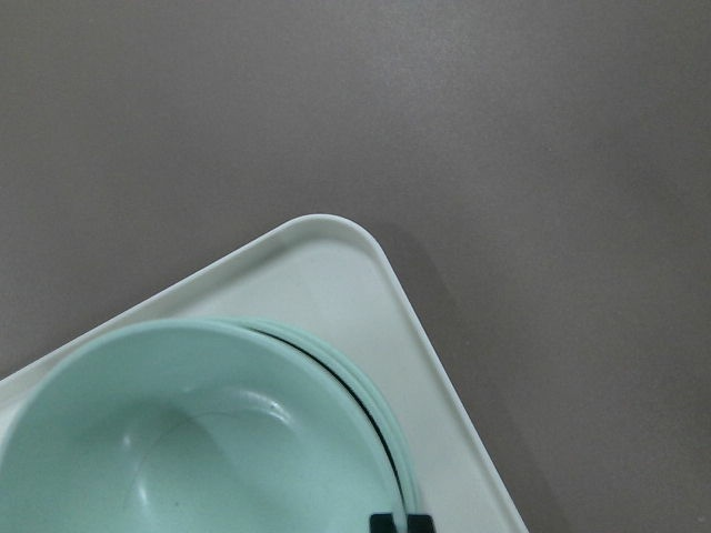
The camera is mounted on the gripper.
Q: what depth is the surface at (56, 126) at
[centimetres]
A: 28.7 centimetres.
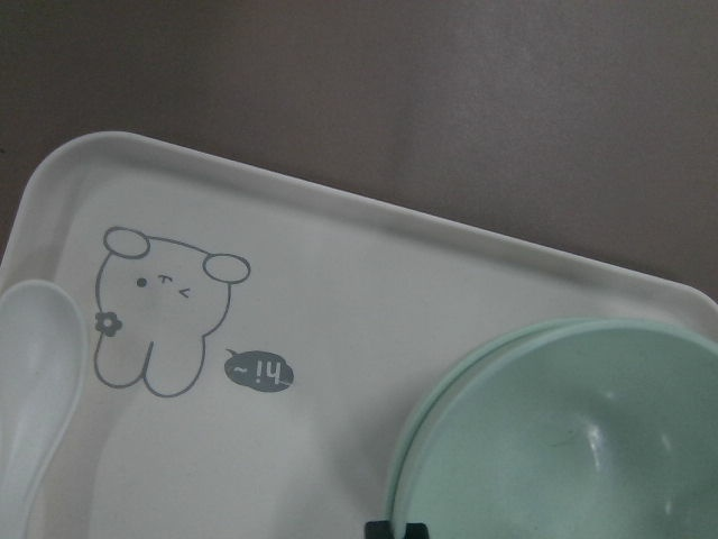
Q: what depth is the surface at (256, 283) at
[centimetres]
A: 21.7 centimetres.
